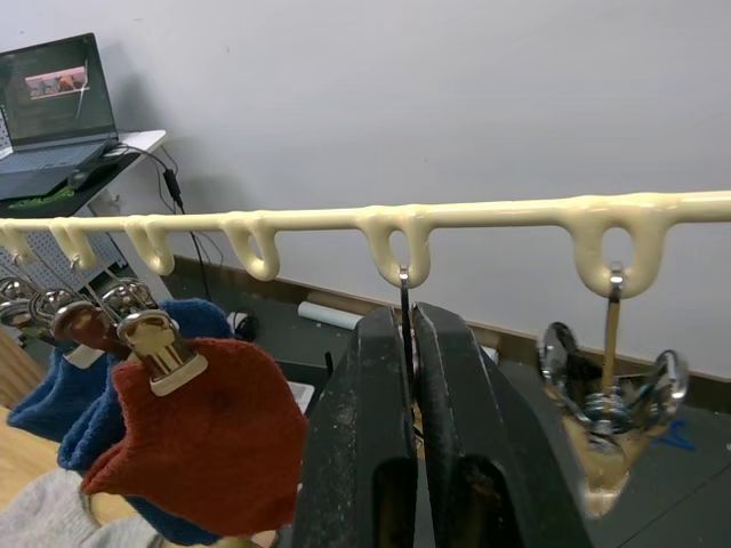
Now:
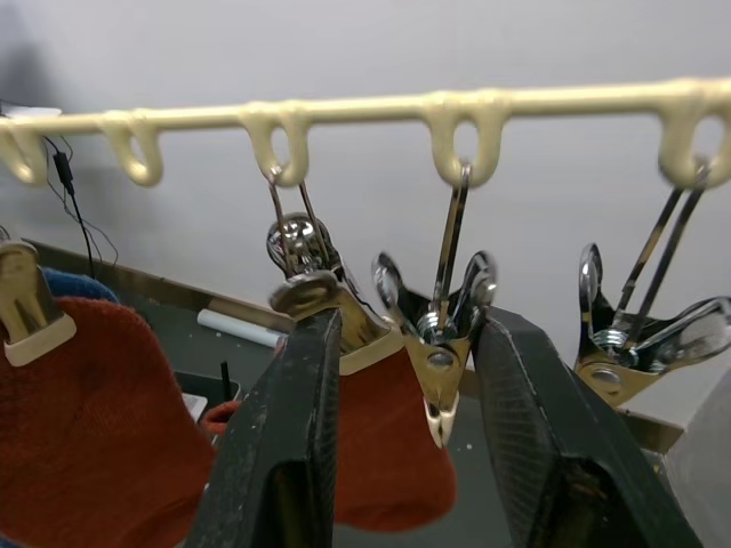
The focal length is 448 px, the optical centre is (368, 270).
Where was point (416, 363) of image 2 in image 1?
moved
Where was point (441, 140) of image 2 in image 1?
moved
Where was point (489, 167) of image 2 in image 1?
moved
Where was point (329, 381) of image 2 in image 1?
on the gripper
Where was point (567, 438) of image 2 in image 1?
on the gripper
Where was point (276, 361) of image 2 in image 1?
on the gripper
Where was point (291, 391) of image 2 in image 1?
on the gripper
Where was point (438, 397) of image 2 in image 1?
moved
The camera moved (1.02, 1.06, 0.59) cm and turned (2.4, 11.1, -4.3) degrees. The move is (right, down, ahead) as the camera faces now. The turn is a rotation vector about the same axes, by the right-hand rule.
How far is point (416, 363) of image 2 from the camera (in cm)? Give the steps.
Same point in image 1: it moved, so can't triangulate
Depth by eye ~ 11.1 cm
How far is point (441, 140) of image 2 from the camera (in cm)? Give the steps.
Same point in image 1: it moved, so can't triangulate
Depth by eye ~ 8.8 cm
